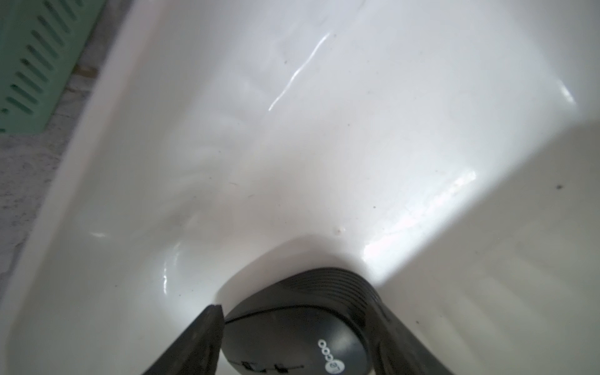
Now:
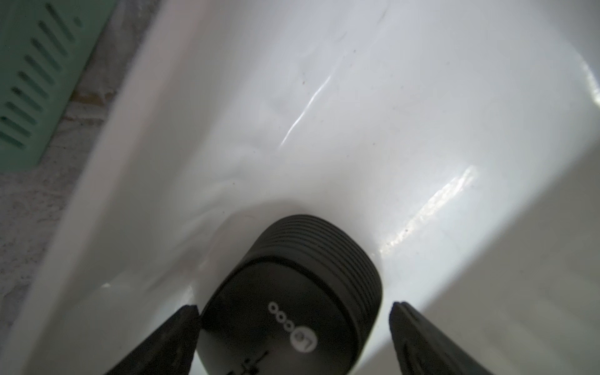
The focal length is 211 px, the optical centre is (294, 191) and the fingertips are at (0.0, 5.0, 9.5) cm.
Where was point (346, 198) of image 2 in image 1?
[321, 172]
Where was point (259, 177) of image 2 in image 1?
[243, 147]
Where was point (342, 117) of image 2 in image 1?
[321, 97]
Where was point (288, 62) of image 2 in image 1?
[271, 42]
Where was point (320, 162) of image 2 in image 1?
[299, 137]
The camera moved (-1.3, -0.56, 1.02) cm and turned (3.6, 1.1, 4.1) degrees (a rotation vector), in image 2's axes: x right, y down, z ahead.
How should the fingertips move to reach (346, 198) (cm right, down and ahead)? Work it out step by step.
Match in image 1: (321, 172)
Lens distortion: small
Corrected for the turn = (321, 172) rotated by (-3.6, -1.1, -4.1) degrees = (316, 184)
Parallax in x = 316 − 346 = -30 px
Pixels from centre = 316 − 294 = 22 px
Depth = (focal length × move right − pixels from centre × move ahead) / parallax = (211 × (-1.3) − 22 × 1.02) / (-30) = (-274.3 − 22.44) / (-30) = -296.74 / (-30) = 9.9 cm
Right of the camera = (x − centre x) × depth / focal length = (346 − 294) × 9.9 / 211 = 2.4 cm
Down from the camera = (y − centre y) × depth / focal length = (198 − 191) × 9.9 / 211 = 0.3 cm
From the fingertips = (right, down, depth) − fingertips = (2.4, 0.3, 9.9) − (0.0, 5.0, 9.5) = (2.4, -4.7, 0.4) cm
Between the fingers? no
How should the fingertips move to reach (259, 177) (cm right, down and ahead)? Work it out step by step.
Match in image 1: (243, 147)
Lens distortion: small
Corrected for the turn = (243, 147) rotated by (-3.6, -1.1, -4.1) degrees = (237, 164)
Parallax in x = 237 − 259 = -22 px
Pixels from centre = 237 − 294 = -57 px
Depth = (focal length × move right − pixels from centre × move ahead) / parallax = (211 × (-1.3) − (-57) × 1.02) / (-22) = (-274.3 − (-58.14)) / (-22) = -216.16 / (-22) = 9.8 cm
Right of the camera = (x − centre x) × depth / focal length = (259 − 294) × 9.8 / 211 = -1.6 cm
Down from the camera = (y − centre y) × depth / focal length = (177 − 191) × 9.8 / 211 = -0.7 cm
From the fingertips = (right, down, depth) − fingertips = (-1.6, -0.7, 9.8) − (0.0, 5.0, 9.5) = (-1.6, -5.7, 0.3) cm
Between the fingers? no
